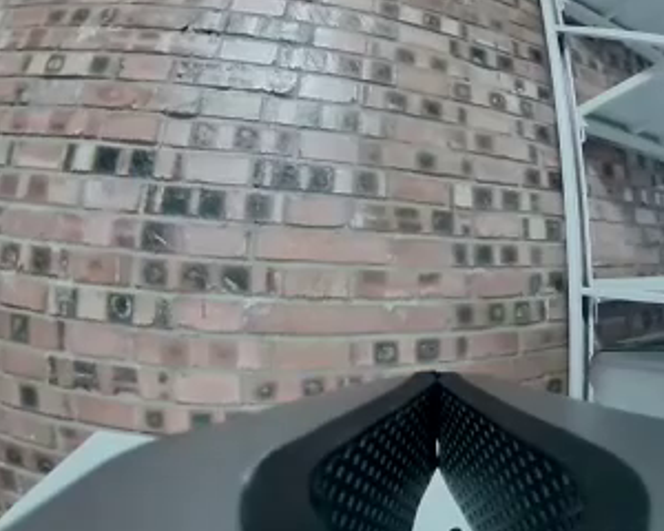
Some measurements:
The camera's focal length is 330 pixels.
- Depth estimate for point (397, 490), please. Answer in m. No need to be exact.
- Its depth is about 0.09 m.
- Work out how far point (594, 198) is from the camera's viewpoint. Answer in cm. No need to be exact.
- Around 69 cm.
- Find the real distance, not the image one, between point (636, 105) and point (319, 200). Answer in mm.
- About 778 mm apart.
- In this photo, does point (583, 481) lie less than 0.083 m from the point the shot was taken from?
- Yes.
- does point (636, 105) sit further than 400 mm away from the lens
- Yes.
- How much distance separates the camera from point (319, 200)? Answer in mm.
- Close to 605 mm.
